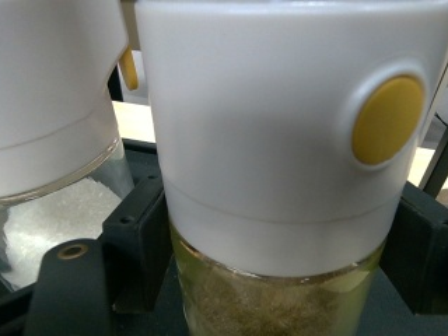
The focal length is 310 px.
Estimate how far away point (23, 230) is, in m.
0.082
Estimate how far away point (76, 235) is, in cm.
9.2
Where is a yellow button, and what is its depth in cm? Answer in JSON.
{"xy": [387, 121], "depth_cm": 3.9}
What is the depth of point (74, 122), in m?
0.077
